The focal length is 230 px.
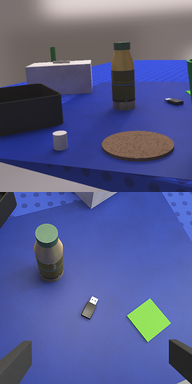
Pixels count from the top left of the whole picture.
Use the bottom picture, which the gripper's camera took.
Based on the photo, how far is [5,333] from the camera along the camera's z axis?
363 millimetres

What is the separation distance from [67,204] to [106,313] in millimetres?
241

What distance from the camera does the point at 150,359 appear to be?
14.96 inches

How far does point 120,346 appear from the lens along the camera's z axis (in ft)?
1.248

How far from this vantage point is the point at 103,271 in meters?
0.425

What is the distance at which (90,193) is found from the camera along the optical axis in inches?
17.26

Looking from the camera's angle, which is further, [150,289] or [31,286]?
[150,289]

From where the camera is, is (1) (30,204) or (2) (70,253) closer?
(2) (70,253)

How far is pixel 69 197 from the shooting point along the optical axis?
1.563ft

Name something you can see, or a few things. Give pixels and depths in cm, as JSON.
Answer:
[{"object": "bottle", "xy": [48, 253], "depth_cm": 31.6}, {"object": "tile", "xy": [148, 320], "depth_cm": 40.0}, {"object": "plug", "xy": [89, 308], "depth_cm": 38.9}]

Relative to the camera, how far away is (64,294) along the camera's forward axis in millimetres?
400

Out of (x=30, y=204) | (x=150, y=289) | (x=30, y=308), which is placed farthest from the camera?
(x=30, y=204)

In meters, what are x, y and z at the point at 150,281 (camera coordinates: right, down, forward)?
(0.101, -0.011, 0.430)

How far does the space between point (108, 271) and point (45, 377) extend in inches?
8.30

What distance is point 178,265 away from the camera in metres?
0.450

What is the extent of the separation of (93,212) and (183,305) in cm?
25.1

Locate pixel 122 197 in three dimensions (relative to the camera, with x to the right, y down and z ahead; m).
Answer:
(0.056, -0.193, 0.493)

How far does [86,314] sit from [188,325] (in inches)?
7.06
